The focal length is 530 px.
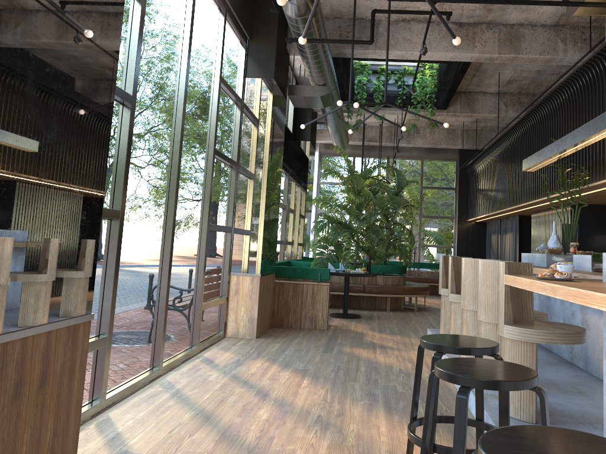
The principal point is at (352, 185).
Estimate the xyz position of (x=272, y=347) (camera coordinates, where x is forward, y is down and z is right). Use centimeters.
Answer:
(590, 183, -90)

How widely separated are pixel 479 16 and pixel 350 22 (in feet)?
5.97

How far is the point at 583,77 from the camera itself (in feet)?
21.6

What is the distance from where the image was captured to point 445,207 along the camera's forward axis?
1472 cm

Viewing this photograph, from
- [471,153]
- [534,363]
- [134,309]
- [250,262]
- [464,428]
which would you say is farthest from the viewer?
[471,153]

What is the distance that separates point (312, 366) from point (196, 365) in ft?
3.56

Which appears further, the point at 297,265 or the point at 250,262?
the point at 297,265

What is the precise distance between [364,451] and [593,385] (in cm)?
225

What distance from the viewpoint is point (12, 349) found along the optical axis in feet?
6.60

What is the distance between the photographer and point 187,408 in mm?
3644

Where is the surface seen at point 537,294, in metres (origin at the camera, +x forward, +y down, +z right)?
(6.31, 1.32, 2.21)

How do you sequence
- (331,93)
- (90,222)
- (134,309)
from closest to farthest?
1. (90,222)
2. (134,309)
3. (331,93)

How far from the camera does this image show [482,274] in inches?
165

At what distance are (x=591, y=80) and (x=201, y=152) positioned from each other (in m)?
4.71

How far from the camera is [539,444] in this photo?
4.29 ft

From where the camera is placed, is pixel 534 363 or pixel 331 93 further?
pixel 331 93

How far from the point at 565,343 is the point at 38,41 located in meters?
3.18

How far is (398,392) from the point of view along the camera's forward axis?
4.30 meters

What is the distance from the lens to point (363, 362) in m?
5.36

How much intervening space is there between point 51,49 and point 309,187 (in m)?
8.81

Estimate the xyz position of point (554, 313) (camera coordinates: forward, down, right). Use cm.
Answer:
(570, 140, 218)

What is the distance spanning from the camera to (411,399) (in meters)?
4.13

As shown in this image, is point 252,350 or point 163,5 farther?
point 252,350
